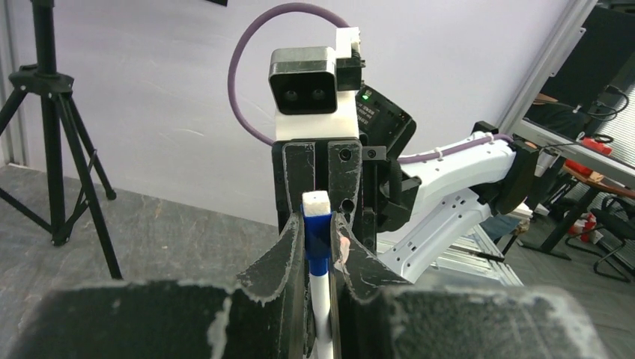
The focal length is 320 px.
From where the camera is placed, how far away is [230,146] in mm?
726

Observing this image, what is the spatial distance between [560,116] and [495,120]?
0.225m

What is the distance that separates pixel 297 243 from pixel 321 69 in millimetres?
126

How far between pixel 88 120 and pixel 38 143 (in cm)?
13.4

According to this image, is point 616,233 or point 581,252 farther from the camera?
point 581,252

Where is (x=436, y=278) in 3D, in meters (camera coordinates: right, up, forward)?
(0.288, -0.248, 0.814)

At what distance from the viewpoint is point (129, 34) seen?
24.18 inches

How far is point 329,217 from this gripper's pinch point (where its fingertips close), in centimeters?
1.7

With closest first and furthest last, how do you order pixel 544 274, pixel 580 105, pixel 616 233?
pixel 580 105 → pixel 544 274 → pixel 616 233

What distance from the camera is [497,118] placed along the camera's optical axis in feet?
2.363

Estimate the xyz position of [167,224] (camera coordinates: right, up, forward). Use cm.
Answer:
(-32.4, -9.2, 67.2)

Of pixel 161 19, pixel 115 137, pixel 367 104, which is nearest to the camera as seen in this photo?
pixel 367 104

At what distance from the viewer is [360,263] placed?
8.8 cm

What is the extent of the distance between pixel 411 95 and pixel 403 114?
1.452ft

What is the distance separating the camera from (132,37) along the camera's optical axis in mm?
617

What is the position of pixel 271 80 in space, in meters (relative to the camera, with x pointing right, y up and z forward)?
(-0.032, 0.062, 0.199)

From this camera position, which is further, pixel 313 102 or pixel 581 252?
pixel 581 252

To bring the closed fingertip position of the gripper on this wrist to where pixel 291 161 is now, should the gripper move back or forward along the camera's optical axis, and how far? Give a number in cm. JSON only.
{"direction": "forward", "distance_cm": 5.8}

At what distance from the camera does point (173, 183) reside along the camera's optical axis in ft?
2.505

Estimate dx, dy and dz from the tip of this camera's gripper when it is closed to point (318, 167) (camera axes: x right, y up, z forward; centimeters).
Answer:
(-0.1, 2.7, 6.2)

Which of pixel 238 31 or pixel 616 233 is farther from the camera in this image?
pixel 616 233

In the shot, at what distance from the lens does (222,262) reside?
634mm

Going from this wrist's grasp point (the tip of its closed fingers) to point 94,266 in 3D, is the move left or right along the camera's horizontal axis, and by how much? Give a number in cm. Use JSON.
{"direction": "left", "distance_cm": 37.8}

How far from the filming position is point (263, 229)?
0.763m

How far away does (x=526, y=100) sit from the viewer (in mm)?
687

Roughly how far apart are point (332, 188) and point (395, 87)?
540mm

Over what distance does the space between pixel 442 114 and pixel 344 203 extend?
59.0 centimetres
